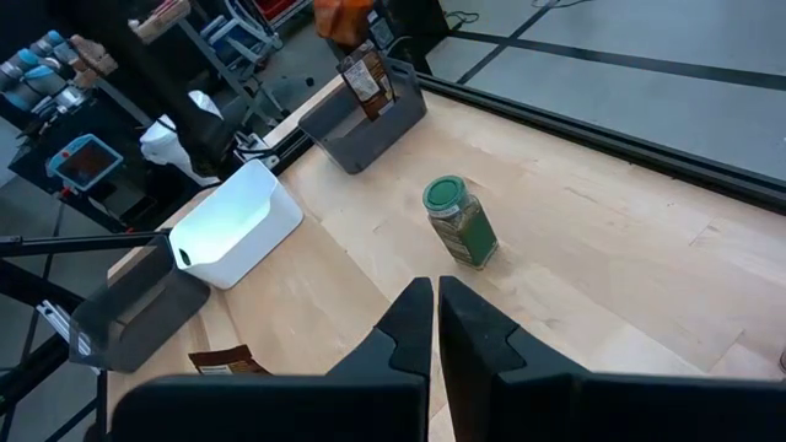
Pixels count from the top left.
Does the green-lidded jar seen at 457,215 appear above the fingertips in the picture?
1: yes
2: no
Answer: 1: yes
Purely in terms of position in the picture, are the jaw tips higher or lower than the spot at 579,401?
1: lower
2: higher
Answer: 2: higher
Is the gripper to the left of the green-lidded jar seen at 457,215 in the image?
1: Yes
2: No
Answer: 1: Yes
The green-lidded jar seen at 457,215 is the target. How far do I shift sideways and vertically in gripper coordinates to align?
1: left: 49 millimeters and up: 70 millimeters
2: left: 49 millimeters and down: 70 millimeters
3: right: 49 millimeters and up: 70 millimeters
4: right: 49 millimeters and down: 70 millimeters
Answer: 4: right: 49 millimeters and down: 70 millimeters
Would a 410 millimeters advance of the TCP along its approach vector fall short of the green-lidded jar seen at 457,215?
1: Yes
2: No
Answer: 2: No
